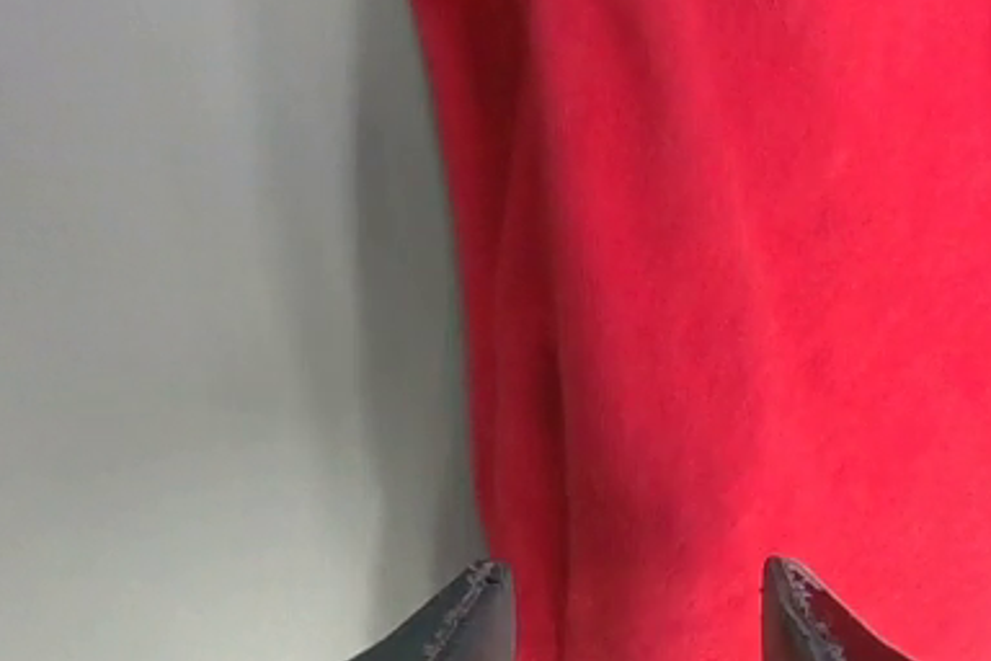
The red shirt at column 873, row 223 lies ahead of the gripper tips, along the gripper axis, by 8.1 cm.
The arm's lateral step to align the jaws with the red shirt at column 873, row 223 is 4.6 cm to the right.
